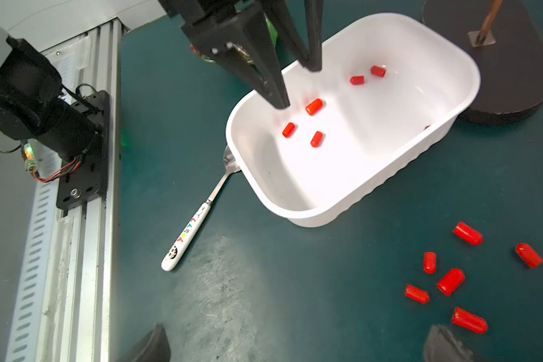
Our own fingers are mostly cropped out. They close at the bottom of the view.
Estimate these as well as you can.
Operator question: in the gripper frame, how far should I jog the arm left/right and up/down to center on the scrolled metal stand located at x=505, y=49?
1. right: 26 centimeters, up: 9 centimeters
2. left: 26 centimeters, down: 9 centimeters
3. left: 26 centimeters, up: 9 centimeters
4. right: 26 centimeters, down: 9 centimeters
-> 1. right: 26 centimeters, up: 9 centimeters
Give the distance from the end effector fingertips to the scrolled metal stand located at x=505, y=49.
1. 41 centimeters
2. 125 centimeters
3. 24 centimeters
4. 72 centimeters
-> 1. 41 centimeters
